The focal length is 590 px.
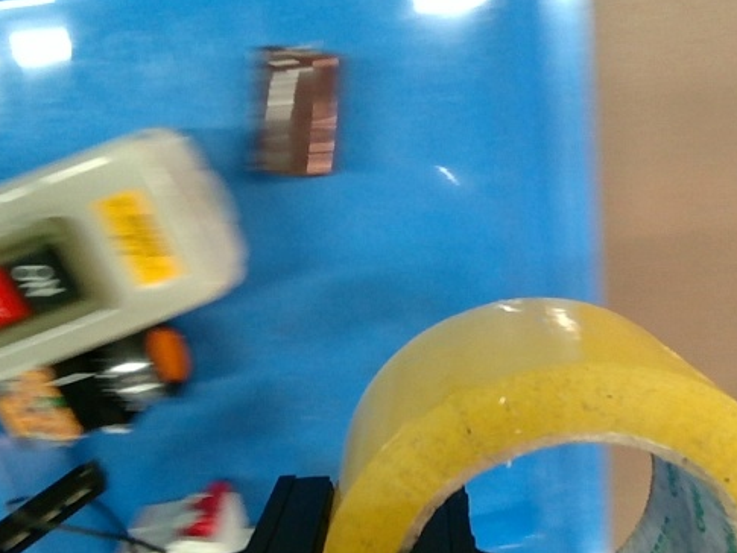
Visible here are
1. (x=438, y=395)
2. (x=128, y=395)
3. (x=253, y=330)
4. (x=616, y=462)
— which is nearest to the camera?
(x=438, y=395)

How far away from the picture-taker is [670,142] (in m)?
0.239

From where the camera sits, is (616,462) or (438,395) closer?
(438,395)

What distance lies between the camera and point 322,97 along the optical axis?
20.7 cm

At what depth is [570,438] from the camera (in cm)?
10.1

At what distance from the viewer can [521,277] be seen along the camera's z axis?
25.2 centimetres

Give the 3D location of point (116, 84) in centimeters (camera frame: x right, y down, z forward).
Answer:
(-9.3, -7.1, 22.6)

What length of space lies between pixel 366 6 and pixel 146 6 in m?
0.079

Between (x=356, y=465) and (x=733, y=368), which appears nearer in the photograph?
(x=356, y=465)

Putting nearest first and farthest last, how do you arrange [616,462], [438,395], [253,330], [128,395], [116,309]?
1. [438,395]
2. [116,309]
3. [128,395]
4. [253,330]
5. [616,462]

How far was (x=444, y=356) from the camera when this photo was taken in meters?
0.120

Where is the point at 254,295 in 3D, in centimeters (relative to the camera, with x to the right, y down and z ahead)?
(-4.8, 0.8, 25.3)

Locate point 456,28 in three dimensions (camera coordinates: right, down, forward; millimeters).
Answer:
(33, -93, 223)

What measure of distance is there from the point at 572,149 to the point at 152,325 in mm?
172

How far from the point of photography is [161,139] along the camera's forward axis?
0.197 meters

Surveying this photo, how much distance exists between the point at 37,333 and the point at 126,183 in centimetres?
6.0

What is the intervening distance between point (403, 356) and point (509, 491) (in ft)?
0.617

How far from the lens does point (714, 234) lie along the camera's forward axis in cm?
25.2

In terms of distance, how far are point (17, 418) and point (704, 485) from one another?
0.784 ft

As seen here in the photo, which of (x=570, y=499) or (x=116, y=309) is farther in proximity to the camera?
(x=570, y=499)

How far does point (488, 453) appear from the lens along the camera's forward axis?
0.102 m

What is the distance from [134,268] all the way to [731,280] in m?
0.250

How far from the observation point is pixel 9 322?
197 mm
